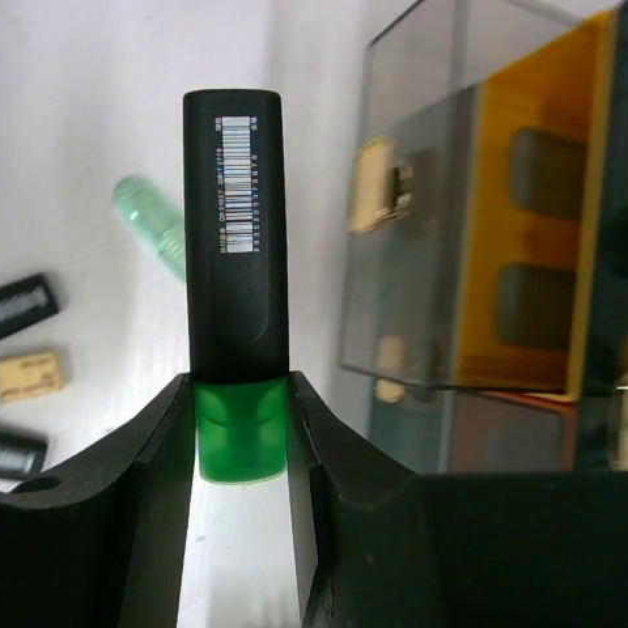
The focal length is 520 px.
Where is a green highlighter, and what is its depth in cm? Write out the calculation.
Location: (236, 219)
Endpoints: (231, 91), (242, 482)
Size in the image = √((242 − 231)² + (482 − 91)²) = 391 px
Actual size ≈ 9.8 cm
Distance = focal length × actual size / size in the image = 520 × 9.8 / 391 = 13.0 cm
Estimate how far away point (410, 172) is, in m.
0.208
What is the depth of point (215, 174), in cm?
12.3
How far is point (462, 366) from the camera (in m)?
0.273
